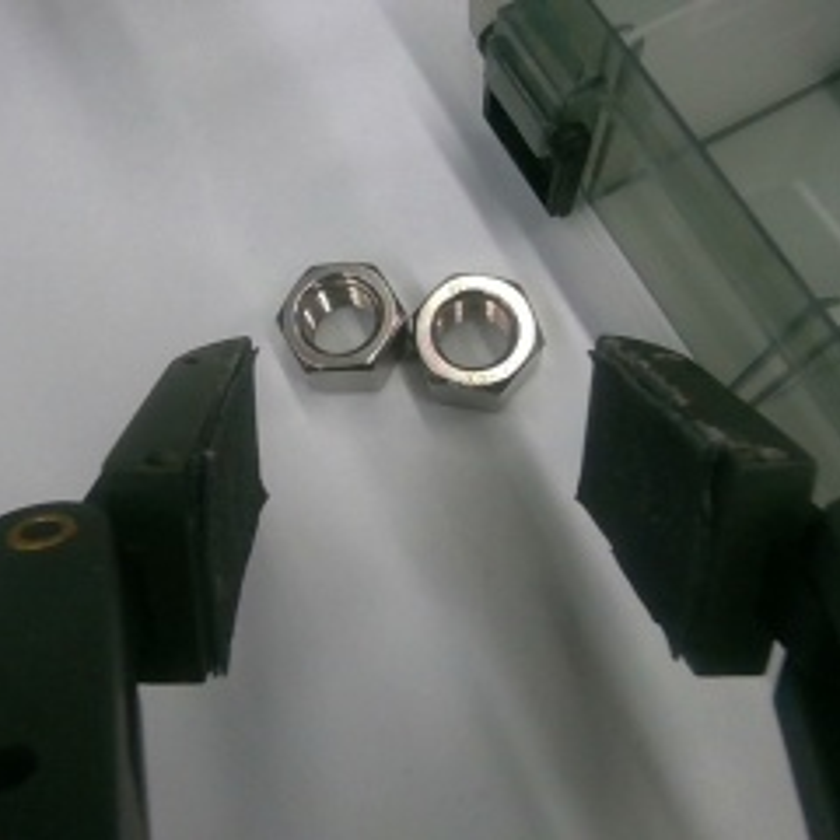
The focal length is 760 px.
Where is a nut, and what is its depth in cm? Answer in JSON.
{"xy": [477, 330], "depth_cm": 14.1}
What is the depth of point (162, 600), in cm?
7.7
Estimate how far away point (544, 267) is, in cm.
14.4
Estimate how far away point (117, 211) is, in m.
0.158
